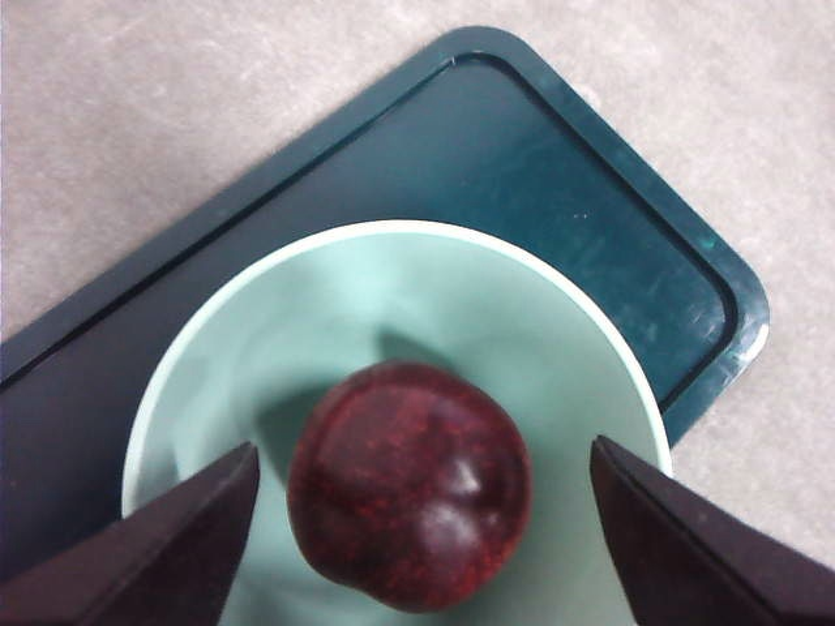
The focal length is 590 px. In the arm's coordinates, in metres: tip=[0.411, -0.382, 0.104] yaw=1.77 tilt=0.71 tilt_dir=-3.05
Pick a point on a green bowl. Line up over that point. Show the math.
Green bowl: at (355, 296)
Where the gripper would land: (428, 460)
Offset right in the image ~ -0.018 m
Offset up in the image ~ 0.047 m
Image right, in the arm's axes = (cos(yaw), sin(yaw)) = (cos(1.77), sin(1.77)) = (-0.198, 0.980)
Image up, in the arm's axes = (-sin(yaw), cos(yaw)) = (-0.980, -0.198)
Move = offset right * image right + offset up * image up = -0.018 * (-0.198, 0.980) + 0.047 * (-0.980, -0.198) = (-0.042, -0.027) m
New position = tip + move = (0.411, -0.382) + (-0.042, -0.027) = (0.369, -0.409) m
Length of the move = sqrt((-0.042)**2 + (-0.027)**2) = 0.050 m
Lined up before the move (within 0.02 m)? 0.050 >= 0.02, so no
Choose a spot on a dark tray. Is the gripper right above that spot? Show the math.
Dark tray: at (474, 137)
Where the gripper would land: (428, 460)
Offset right in the image ~ 0.023 m
Offset up in the image ~ 0.122 m
Image right, in the arm's axes = (cos(yaw), sin(yaw)) = (cos(1.77), sin(1.77)) = (-0.198, 0.980)
Image up, in the arm's axes = (-sin(yaw), cos(yaw)) = (-0.980, -0.198)
Move = offset right * image right + offset up * image up = 0.023 * (-0.198, 0.980) + 0.122 * (-0.980, -0.198) = (-0.124, -0.002) m
New position = tip + move = (0.411, -0.382) + (-0.124, -0.002) = (0.287, -0.384) m
Length of the move = sqrt((-0.124)**2 + (-0.002)**2) = 0.124 m
Lined up (within 0.02 m)? 0.124 >= 0.02, so no
